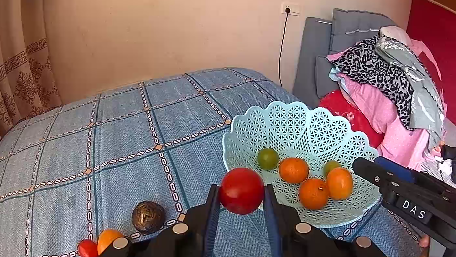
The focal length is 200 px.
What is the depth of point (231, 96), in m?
0.417
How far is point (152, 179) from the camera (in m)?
0.256
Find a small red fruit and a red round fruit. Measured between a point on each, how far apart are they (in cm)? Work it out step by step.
Small red fruit: at (86, 250), depth ~ 14.5 cm
Red round fruit: at (241, 190), depth ~ 11.1 cm
Difference in the image plane ~ 19.1 cm
Depth difference = 14.5 - 11.1 = 3.4 cm
Distance = sqrt(difference in the image plane**2 + depth difference**2) = sqrt(19.1**2 + 3.4**2) = 19.4 cm
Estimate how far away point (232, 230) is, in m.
0.214
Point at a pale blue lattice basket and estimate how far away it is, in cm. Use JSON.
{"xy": [290, 109], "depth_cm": 32.1}
